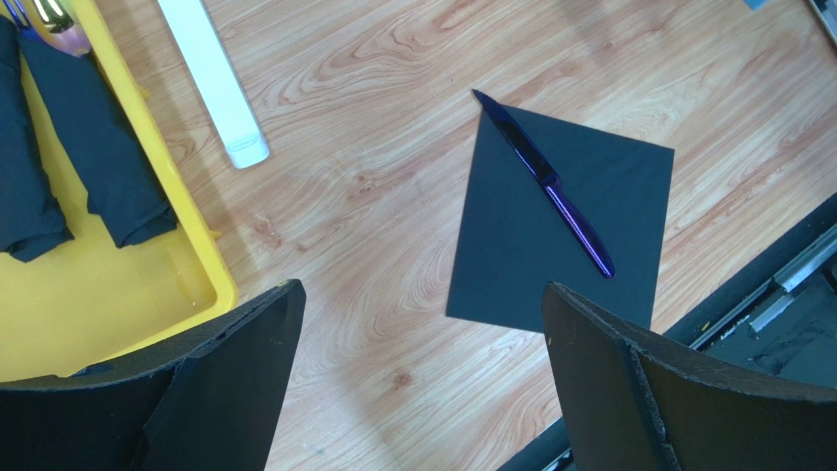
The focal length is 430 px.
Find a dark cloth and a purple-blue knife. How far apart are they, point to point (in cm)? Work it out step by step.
Dark cloth: pixel (126, 197), depth: about 30.9 cm
Purple-blue knife: pixel (527, 151), depth: about 39.1 cm
Gap in the image plane: about 31.7 cm
Depth gap = 39.1 - 30.9 = 8.2 cm
Straight-line distance = sqrt(gap in the image plane^2 + depth gap^2) = sqrt(31.7^2 + 8.2^2) = 32.7 cm
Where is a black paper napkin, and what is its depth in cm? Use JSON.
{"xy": [521, 252], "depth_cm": 38.8}
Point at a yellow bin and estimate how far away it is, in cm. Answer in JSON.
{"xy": [97, 299], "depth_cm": 32.9}
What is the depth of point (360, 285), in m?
0.36
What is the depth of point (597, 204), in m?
0.40
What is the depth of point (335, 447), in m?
0.35
